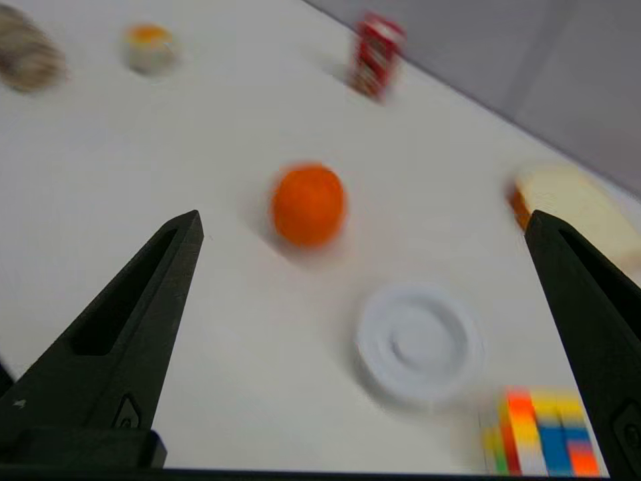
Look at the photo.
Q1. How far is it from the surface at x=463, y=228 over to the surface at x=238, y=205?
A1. About 0.248 m.

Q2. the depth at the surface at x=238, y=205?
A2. About 0.470 m.

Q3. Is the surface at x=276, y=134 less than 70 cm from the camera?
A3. Yes.

